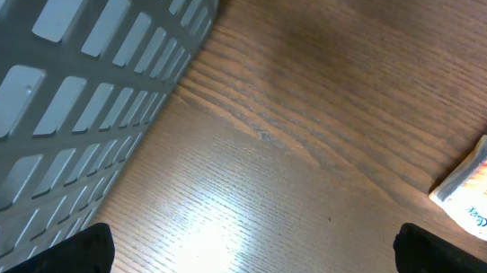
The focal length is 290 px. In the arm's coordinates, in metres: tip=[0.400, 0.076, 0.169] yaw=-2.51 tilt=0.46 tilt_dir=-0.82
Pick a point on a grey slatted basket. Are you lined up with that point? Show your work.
Grey slatted basket: at (82, 42)
Where the gripper would land: (261, 173)
Error right in the picture ≈ -0.067 m
Error up in the picture ≈ 0.070 m
Picture right, in the arm's axes = (cos(yaw), sin(yaw)) = (cos(-2.51), sin(-2.51)) = (-0.807, -0.590)
Picture up, in the arm's axes = (-sin(yaw), cos(yaw)) = (0.590, -0.807)
Move = error right × picture right + error up × picture up = -0.067 × (-0.807, -0.590) + 0.070 × (0.590, -0.807) = (0.095, -0.017) m
Target = tip + move = (0.400, 0.076) + (0.095, -0.017) = (0.495, 0.059) m
Distance to move = √(0.095² + (-0.017)²) = 0.097 m
Lined up (within 0.02 m)? 0.097 ≥ 0.02, so no
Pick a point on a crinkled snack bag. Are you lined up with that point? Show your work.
Crinkled snack bag: at (485, 194)
Where the gripper would land: (261, 173)
Error right in the picture ≈ 0.181 m
Error up in the picture ≈ -0.010 m
Picture right, in the arm's axes = (cos(yaw), sin(yaw)) = (cos(-2.51), sin(-2.51)) = (-0.807, -0.590)
Picture up, in the arm's axes = (-sin(yaw), cos(yaw)) = (0.590, -0.807)
Move = error right × picture right + error up × picture up = 0.181 × (-0.807, -0.590) + (-0.010) × (0.590, -0.807) = (-0.152, -0.099) m
Target = tip + move = (0.400, 0.076) + (-0.152, -0.099) = (0.248, -0.023) m
Distance to move = √((-0.152)² + (-0.099)²) = 0.181 m
Lined up (within 0.02 m)? 0.181 ≥ 0.02, so no
